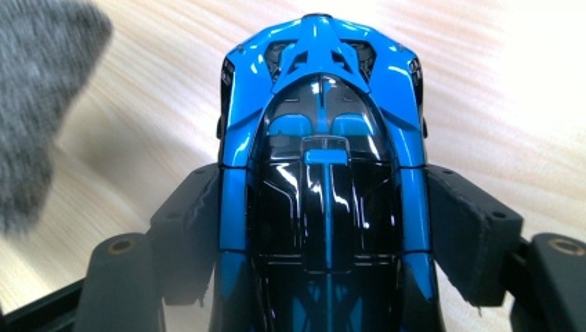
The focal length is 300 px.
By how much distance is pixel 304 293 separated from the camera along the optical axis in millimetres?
70

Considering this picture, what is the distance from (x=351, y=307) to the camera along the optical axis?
0.227ft

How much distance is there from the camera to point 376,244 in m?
0.073

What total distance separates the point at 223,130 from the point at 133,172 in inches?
4.68

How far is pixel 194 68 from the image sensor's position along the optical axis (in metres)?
0.203

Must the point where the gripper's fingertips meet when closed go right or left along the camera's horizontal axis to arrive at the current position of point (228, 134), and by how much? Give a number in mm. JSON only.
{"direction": "left", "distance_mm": 26}

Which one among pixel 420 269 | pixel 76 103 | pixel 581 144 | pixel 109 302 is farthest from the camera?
pixel 76 103

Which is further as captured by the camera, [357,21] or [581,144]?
[357,21]

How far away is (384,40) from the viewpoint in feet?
0.305

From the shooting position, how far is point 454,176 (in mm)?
80

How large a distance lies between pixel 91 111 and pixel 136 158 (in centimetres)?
5.4

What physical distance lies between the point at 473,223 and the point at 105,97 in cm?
22.3

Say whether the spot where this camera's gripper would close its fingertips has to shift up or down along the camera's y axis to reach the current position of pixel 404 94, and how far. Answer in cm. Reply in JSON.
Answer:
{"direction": "up", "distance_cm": 2.6}

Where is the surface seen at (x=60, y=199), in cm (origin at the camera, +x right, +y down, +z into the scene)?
(-13.5, 2.0, 17.4)

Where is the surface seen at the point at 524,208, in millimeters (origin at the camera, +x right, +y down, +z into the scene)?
(113, 21, 145)

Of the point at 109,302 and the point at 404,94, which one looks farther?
the point at 404,94

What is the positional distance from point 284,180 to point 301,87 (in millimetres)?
29

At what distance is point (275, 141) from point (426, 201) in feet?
0.139

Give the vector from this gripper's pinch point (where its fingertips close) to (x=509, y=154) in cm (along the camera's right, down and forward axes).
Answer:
(10.5, -1.2, 4.4)

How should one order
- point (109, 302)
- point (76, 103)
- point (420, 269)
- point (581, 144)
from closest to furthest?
point (109, 302), point (420, 269), point (581, 144), point (76, 103)

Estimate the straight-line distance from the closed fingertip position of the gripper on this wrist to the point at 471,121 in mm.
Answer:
111

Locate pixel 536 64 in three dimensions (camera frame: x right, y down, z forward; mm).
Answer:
(145, -60, 177)

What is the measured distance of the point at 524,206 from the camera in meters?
0.145

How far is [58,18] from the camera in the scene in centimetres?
10.0

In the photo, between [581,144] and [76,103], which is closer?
[581,144]

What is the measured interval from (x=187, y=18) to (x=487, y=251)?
23.9cm

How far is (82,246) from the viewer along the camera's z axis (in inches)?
6.33
